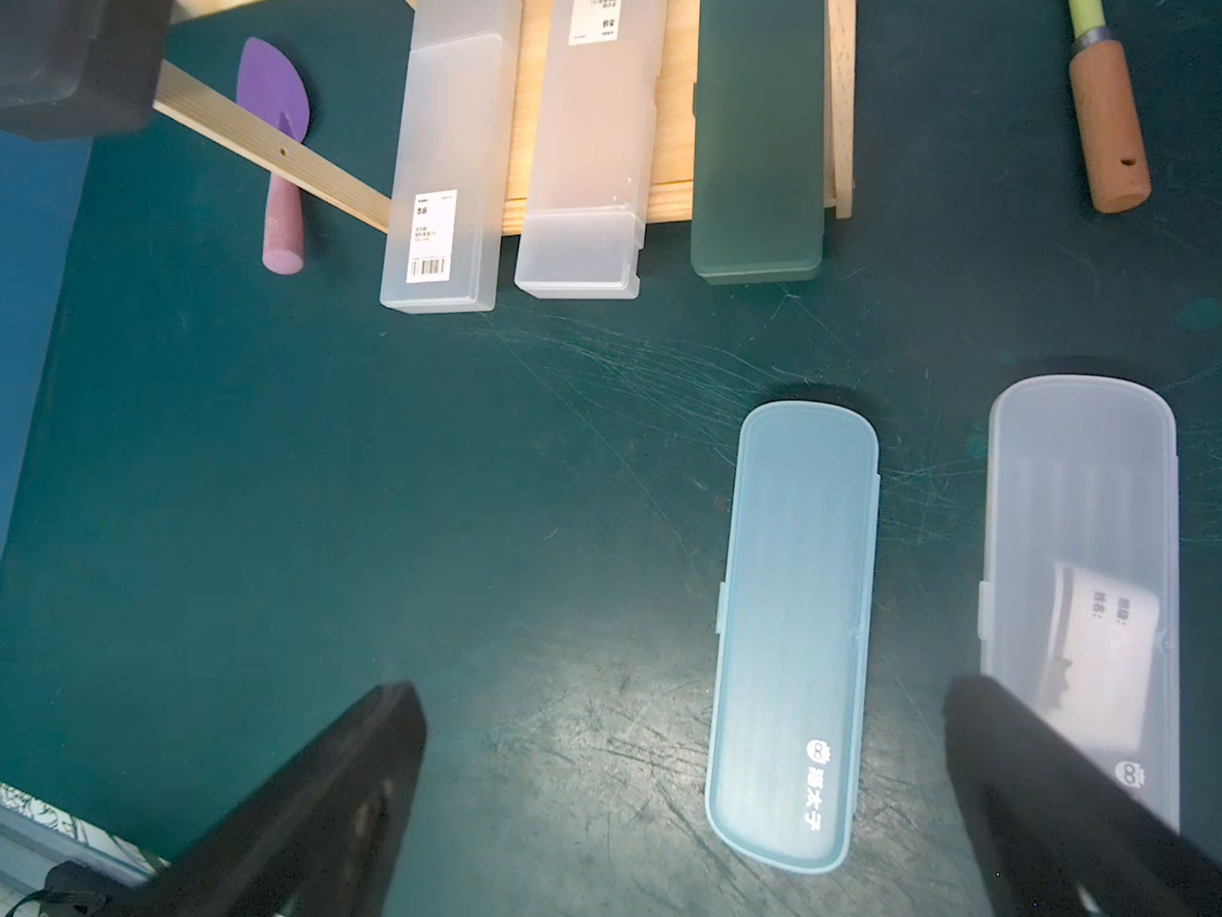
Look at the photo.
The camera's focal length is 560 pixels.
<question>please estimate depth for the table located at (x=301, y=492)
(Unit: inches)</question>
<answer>It's 16.4 inches away.</answer>
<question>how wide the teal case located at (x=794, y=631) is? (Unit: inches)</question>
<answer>I'd say 3.0 inches.</answer>
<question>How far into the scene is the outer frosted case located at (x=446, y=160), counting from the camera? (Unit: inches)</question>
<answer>The outer frosted case located at (x=446, y=160) sits about 14.3 inches away.</answer>
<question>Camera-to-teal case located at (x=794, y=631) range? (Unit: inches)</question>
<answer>It's 11.6 inches away.</answer>
